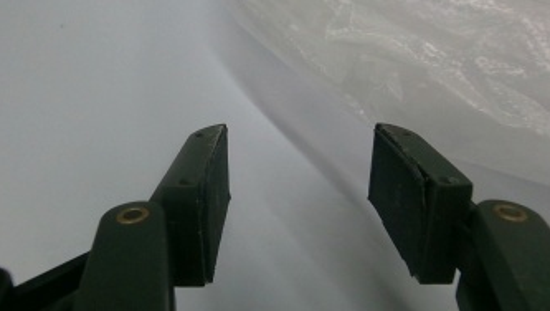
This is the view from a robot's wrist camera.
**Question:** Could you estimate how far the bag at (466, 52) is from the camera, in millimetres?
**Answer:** Approximately 86mm.

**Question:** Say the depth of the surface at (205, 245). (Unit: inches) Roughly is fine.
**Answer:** About 3in.

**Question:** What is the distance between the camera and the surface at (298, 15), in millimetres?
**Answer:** 109mm from the camera.

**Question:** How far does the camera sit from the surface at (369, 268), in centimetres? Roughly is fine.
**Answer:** I'd say 12cm.

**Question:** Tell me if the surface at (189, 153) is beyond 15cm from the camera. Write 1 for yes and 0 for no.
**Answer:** 0

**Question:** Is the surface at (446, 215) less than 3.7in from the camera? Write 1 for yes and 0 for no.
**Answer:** 1

